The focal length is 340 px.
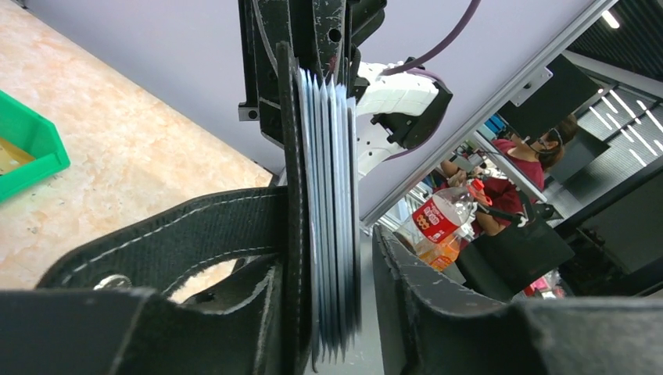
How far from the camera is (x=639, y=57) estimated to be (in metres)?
4.24

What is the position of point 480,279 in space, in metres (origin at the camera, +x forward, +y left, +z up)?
(2.415, -1.030, -0.661)

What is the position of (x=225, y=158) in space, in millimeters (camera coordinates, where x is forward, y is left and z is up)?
(818, 270, 69)

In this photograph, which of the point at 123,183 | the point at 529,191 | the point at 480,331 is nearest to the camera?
the point at 480,331

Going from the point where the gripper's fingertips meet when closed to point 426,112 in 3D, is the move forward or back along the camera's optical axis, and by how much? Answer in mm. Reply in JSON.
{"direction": "forward", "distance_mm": 385}

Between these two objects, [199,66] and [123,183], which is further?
[199,66]

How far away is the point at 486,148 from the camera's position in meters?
1.05

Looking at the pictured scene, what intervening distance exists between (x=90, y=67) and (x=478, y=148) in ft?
3.48

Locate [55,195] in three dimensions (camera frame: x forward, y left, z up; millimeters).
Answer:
(492, 416, -12)

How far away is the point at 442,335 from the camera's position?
0.05 meters

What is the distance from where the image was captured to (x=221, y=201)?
10.2cm

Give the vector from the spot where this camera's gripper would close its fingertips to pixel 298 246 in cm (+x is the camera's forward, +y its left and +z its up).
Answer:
(-4.1, 1.2, 0.0)

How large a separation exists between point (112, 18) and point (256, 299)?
975 millimetres

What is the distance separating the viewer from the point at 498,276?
266.5 cm

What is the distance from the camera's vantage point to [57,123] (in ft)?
1.90

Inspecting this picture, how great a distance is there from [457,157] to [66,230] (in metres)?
0.97

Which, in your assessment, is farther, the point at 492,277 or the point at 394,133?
the point at 492,277

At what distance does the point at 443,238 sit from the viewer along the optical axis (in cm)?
87.2

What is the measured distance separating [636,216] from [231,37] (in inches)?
200.26

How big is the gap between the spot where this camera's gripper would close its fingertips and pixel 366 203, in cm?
86.2

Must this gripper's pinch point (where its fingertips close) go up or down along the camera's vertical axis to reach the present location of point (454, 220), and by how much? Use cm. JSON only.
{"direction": "down", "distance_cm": 6.4}

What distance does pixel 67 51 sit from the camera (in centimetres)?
71.5

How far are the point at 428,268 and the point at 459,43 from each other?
2.634ft

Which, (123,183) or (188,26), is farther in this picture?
(188,26)

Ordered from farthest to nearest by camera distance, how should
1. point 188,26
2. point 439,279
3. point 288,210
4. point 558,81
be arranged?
point 558,81, point 188,26, point 288,210, point 439,279

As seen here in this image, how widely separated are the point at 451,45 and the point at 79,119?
78.2 cm

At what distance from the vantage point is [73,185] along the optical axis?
0.52 metres
